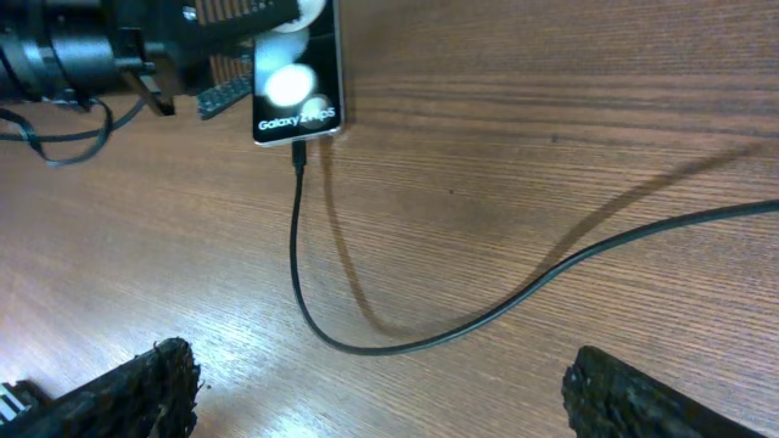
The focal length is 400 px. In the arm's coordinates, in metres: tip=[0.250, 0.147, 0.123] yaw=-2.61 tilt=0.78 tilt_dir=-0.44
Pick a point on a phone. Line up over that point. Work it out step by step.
Phone: pixel (298, 78)
Spot straight below the gripper: (509, 327)
Error right in the image ~ -0.143 m
Error up in the image ~ 0.176 m
Image right, in the arm's axes = (cos(yaw), sin(yaw)) = (cos(-2.61), sin(-2.61)) = (-0.862, -0.507)
Image up, in the arm's axes = (-sin(yaw), cos(yaw)) = (0.507, -0.862)
Move = error right * image right + error up * image up = -0.143 * (-0.862, -0.507) + 0.176 * (0.507, -0.862) = (0.212, -0.079) m
Goal = tip + move = (0.250, 0.147) + (0.212, -0.079) = (0.462, 0.068) m
Distance to move = sqrt(0.212**2 + (-0.079)**2) = 0.226 m
Already lined up (within 0.02 m)? 0.226 >= 0.02, so no
